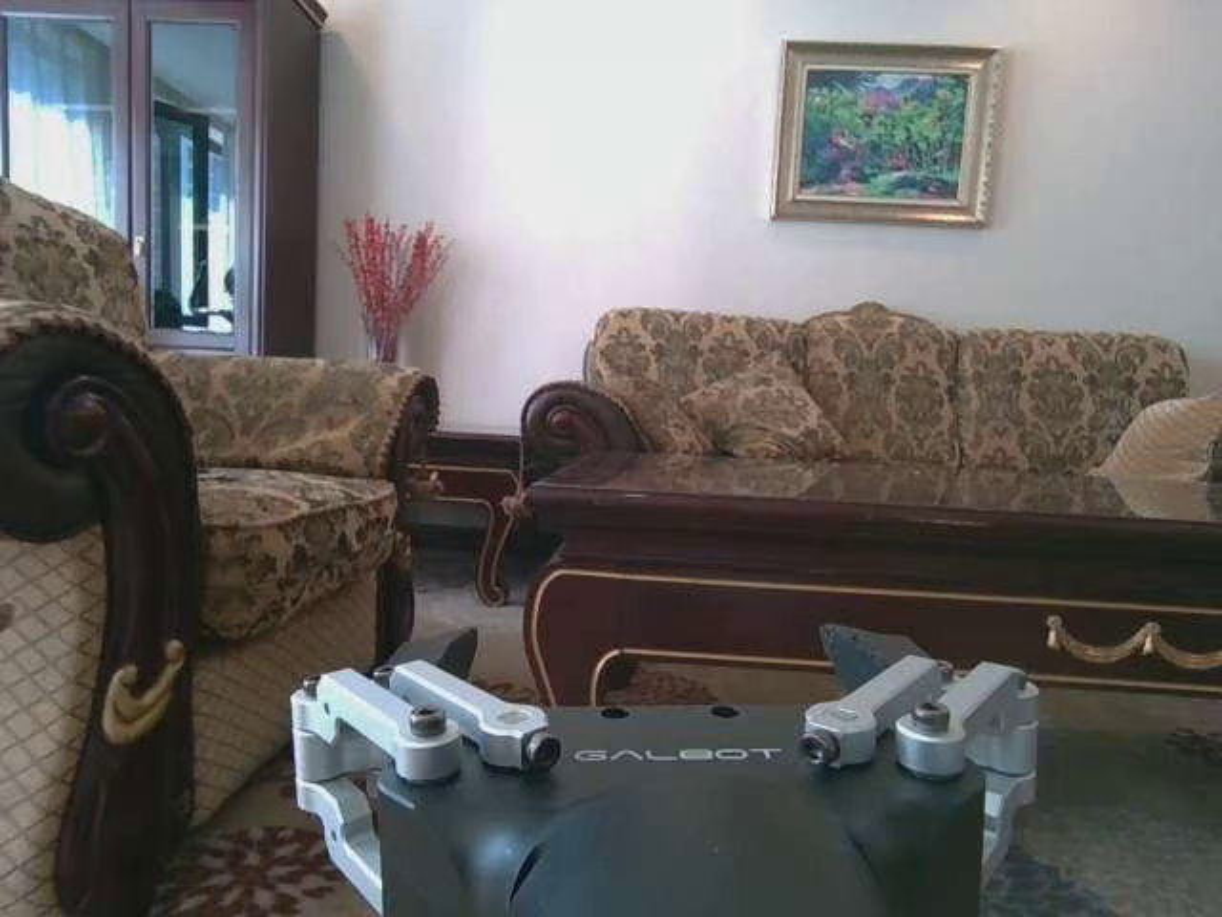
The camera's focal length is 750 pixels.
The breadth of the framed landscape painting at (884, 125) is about 0.79 meters.
